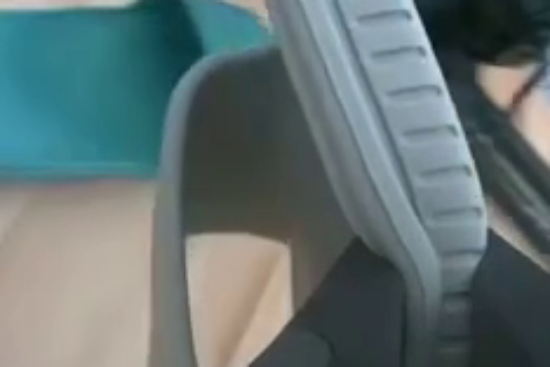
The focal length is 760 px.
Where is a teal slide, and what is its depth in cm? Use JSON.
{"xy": [29, 90], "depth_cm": 35.8}
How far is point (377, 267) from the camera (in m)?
0.088
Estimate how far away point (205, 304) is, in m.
0.420
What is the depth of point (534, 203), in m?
0.687
